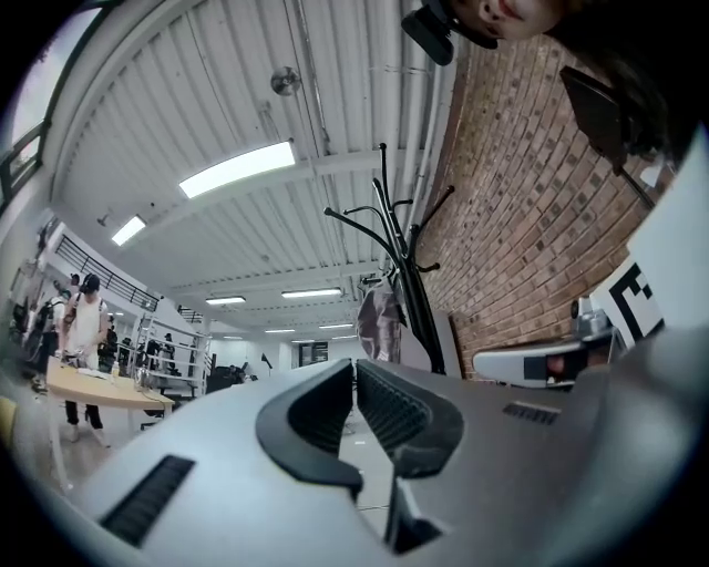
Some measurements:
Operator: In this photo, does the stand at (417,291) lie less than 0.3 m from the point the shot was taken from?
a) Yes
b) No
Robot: b
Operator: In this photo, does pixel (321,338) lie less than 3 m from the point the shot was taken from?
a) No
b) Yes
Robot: a
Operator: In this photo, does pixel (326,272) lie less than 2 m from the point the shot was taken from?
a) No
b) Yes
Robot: a
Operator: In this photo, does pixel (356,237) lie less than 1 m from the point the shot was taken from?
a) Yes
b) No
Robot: b
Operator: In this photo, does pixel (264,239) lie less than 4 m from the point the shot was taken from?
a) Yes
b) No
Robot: a
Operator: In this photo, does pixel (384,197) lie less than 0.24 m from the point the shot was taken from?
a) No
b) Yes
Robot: a
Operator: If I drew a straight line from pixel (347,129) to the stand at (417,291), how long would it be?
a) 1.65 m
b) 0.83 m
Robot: a
